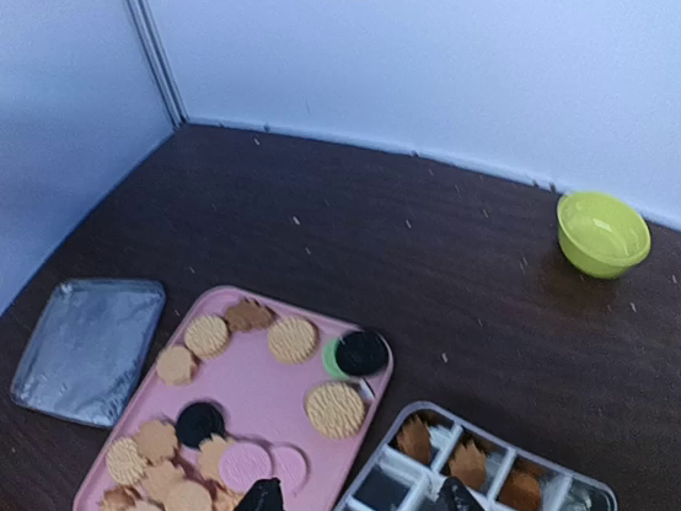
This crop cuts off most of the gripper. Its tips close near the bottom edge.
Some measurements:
What is the projected distance from the fingertips to the tan flower cookie seen at (156, 440) along the approach direction in inches? Don't use digits. Answer: seven inches
Project the fingertip-to-round tan cookie seen at (334, 405) vector onto the approach axis: how long is it in inches? Don't use digits. Answer: eight inches
After a 4 inches push forward along its pointing axis, is the end effector still shy of the pink tray seen at (261, 393)? Answer yes or no. Answer: yes
In this wrist-cam shot, is the pink tray seen at (261, 393) on the left or the right side of the fingers? Answer: left
gripper to the tan flower cookie seen at (156, 440): go left or go right? Answer: left
In this wrist-cam shot, is the round tan cookie seen at (334, 405) right of the fingers? Answer yes or no. Answer: no
